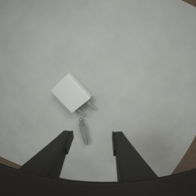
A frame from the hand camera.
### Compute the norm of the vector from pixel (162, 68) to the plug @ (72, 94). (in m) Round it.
0.13

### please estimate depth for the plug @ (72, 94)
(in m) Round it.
0.17

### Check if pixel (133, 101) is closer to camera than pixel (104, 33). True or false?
false

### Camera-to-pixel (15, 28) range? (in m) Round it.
0.15

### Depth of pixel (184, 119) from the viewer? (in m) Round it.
0.19

